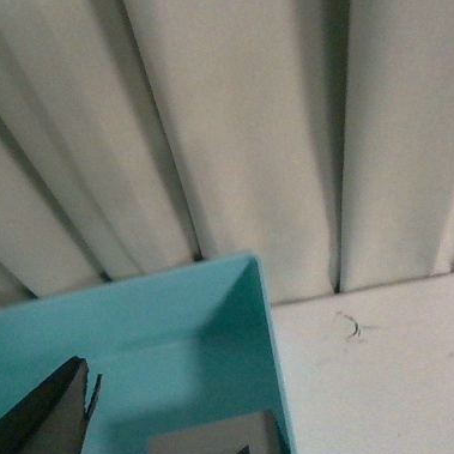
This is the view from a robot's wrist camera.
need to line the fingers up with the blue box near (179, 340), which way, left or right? Left.
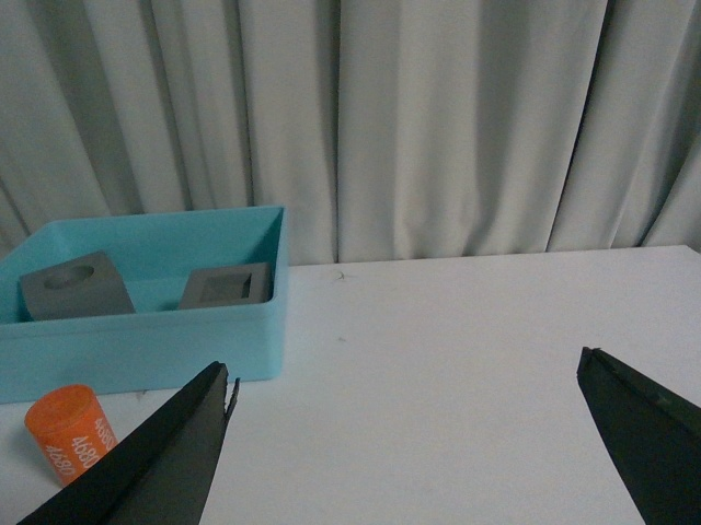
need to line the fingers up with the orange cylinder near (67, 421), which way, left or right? Left.
